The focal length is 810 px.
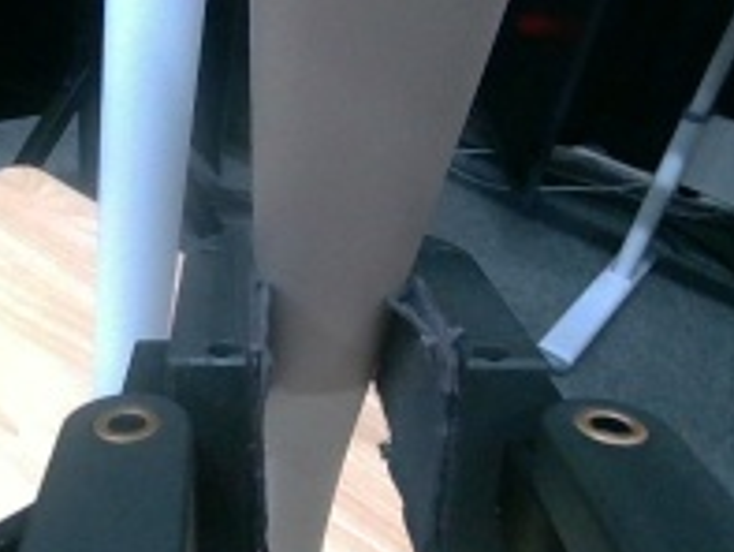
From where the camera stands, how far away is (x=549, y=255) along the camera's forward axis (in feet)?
6.024

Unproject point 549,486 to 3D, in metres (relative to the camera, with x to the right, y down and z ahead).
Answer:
(0.015, 0.018, 0.074)

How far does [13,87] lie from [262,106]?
1.710 m

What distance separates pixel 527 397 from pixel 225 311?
0.031 m

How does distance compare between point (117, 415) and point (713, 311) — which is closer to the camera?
point (117, 415)

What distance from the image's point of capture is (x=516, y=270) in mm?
1770

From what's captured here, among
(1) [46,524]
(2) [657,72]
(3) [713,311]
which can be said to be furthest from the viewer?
(2) [657,72]

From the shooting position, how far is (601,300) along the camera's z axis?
1.669 metres

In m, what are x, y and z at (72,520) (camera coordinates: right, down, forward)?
(-0.022, 0.018, 0.058)

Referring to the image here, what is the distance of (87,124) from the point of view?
1.601 meters

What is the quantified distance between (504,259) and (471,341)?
173.8 centimetres

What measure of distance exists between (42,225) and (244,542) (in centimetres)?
56.6

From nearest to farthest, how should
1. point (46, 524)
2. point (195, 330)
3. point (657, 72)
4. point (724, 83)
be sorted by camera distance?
point (46, 524) → point (195, 330) → point (724, 83) → point (657, 72)

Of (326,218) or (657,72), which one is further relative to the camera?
(657,72)

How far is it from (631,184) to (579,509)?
2102mm

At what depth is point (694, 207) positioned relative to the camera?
2068mm

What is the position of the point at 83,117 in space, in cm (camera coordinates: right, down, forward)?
(-58.5, -32.8, 159.9)

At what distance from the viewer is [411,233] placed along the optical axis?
8.7 cm

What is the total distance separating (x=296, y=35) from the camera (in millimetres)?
70

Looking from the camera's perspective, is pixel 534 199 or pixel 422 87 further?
pixel 534 199

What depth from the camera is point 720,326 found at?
173.3 centimetres

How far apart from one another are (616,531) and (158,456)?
0.036 metres

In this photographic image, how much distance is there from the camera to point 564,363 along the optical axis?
59.46 inches
